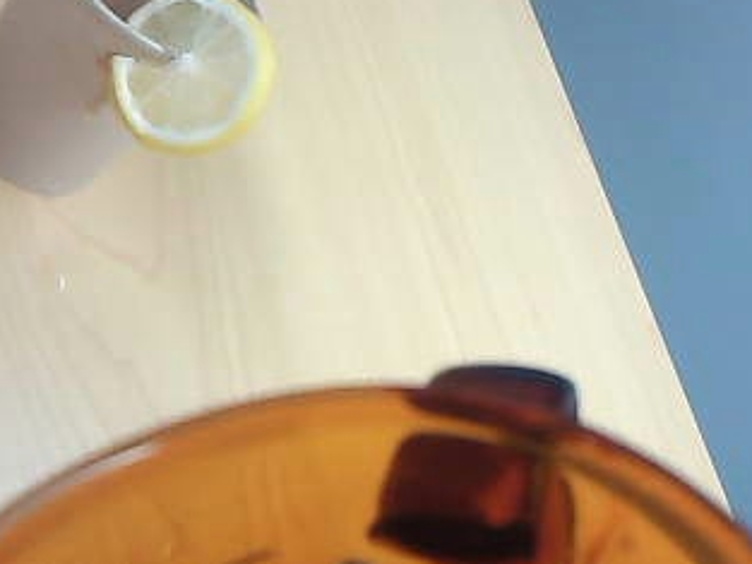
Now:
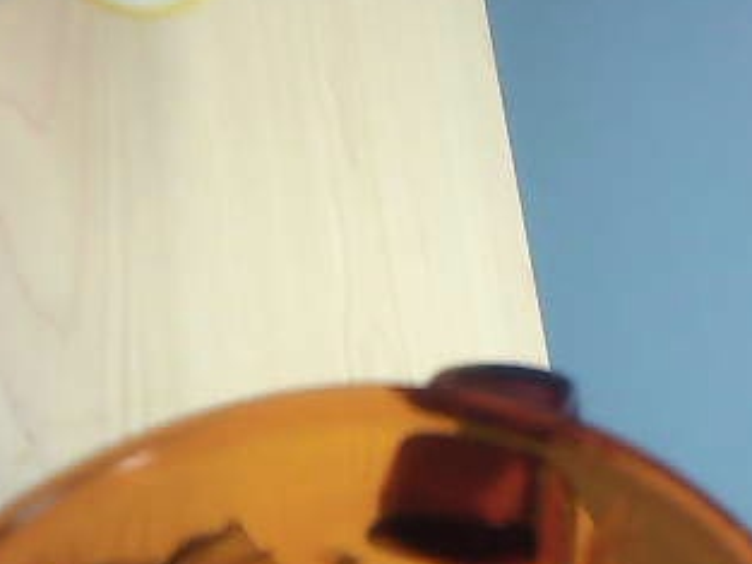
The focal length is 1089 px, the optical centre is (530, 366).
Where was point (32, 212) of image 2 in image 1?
[156, 351]
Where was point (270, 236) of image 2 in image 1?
[383, 335]
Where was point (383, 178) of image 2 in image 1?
[487, 264]
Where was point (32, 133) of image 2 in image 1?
[147, 283]
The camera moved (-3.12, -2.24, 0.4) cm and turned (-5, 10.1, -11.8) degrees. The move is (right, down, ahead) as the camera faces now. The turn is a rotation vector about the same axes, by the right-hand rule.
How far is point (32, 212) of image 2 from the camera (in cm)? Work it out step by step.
In image 1: (156, 351)
Lens distortion: small
Without the rotation = (156, 351) rotated by (5, -10.1, 11.8) degrees = (-55, 147)
Parallax in x = -55 - 32 = -87 px
Pixels from centre = -55 - 530 = -585 px
Depth = (focal length * move right - pixels from centre * move ahead) / parallax = (1089 * (-3.12) - (-585) * 0.4) / (-87) = (-3397.68 - (-234)) / (-87) = -3163.68 / (-87) = 36.4 cm
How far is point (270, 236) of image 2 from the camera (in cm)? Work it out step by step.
In image 1: (383, 335)
Lens distortion: small
Without the rotation = (383, 335) rotated by (5, -10.1, 11.8) degrees = (200, 185)
Parallax in x = 200 - 270 = -70 px
Pixels from centre = 200 - 530 = -330 px
Depth = (focal length * move right - pixels from centre * move ahead) / parallax = (1089 * (-3.12) - (-330) * 0.4) / (-70) = (-3397.68 - (-132)) / (-70) = -3265.68 / (-70) = 46.7 cm
